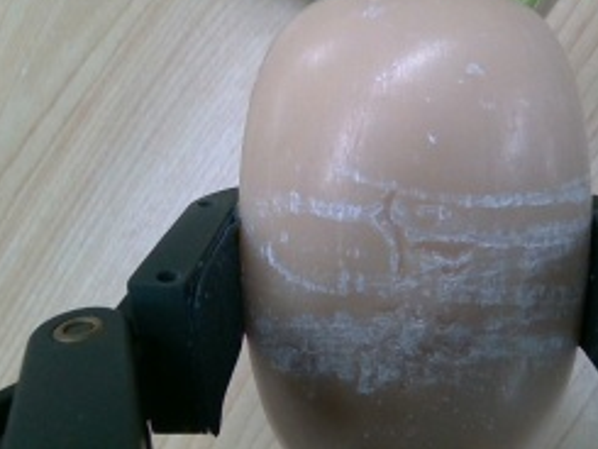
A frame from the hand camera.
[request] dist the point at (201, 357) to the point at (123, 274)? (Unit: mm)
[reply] Around 127 mm, point to point.
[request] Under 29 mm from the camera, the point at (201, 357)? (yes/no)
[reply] No.
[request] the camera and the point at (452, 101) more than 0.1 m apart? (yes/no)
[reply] No.
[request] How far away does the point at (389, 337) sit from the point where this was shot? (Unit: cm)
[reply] It's about 7.0 cm away.
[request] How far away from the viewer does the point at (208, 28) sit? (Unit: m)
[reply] 0.172 m or so.
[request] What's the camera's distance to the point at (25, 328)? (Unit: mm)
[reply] The point at (25, 328) sits about 196 mm away.
